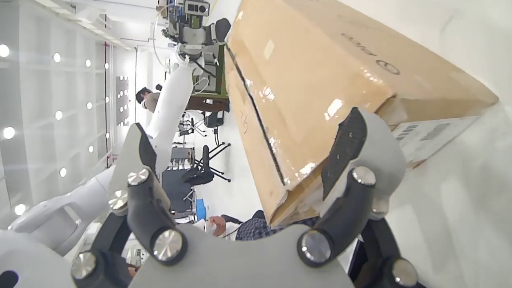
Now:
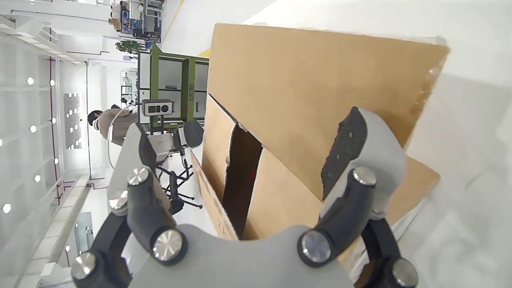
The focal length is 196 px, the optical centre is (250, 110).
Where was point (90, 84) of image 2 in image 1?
[139, 67]
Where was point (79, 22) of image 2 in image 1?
[131, 9]
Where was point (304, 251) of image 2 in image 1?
on the gripper
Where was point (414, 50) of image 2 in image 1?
moved
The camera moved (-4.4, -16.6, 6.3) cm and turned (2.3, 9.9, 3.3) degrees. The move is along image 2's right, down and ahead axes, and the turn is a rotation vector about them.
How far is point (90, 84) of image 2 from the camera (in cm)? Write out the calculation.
Same point in image 1: (139, 67)
Lens distortion: too large to triangulate
Estimated depth: about 570.1 cm
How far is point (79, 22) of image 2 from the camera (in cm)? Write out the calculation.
Same point in image 1: (131, 9)
Lens distortion: too large to triangulate
Estimated depth: about 459.1 cm
